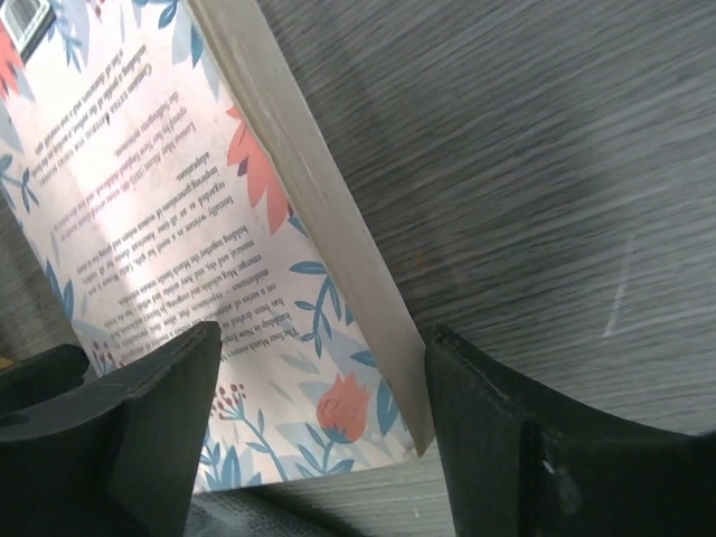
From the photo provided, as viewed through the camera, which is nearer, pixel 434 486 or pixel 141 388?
pixel 141 388

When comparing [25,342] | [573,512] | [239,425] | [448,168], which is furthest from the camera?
[25,342]

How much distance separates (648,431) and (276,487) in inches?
6.17

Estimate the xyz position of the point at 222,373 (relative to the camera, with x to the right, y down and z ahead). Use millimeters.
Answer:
(-45, 34, 156)

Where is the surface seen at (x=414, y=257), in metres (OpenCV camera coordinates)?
(0.017, -0.003, 0.148)

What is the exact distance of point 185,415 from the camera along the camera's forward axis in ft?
0.359

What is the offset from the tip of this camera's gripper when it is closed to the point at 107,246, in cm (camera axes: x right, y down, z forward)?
(-7.4, -2.8, 1.3)

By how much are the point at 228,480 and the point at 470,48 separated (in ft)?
0.517

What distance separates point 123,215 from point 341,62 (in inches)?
3.32

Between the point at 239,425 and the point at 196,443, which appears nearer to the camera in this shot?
the point at 196,443

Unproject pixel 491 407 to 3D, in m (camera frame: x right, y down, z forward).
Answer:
(0.024, 0.025, 0.089)

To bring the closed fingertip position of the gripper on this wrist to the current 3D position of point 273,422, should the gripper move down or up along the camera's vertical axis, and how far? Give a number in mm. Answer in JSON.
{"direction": "down", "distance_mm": 28}

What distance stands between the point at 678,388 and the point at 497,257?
0.057 metres

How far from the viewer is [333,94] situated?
14.4cm

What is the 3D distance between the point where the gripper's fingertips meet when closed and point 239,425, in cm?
4.3

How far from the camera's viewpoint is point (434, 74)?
13.2 cm

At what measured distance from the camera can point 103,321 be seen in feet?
0.571

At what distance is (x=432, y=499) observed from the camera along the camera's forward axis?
0.549 feet

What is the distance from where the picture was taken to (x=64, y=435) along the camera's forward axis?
60mm

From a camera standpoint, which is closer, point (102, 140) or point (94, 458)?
point (94, 458)

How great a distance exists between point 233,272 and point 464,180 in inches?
2.79

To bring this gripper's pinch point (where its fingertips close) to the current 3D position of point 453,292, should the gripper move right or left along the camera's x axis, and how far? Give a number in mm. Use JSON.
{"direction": "right", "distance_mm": 40}

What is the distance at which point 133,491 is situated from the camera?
8.0cm

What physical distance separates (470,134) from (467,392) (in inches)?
2.71

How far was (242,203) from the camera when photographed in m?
0.132

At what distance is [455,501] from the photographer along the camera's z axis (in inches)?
4.45

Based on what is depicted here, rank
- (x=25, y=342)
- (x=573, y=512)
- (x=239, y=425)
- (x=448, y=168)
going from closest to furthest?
1. (x=573, y=512)
2. (x=448, y=168)
3. (x=239, y=425)
4. (x=25, y=342)
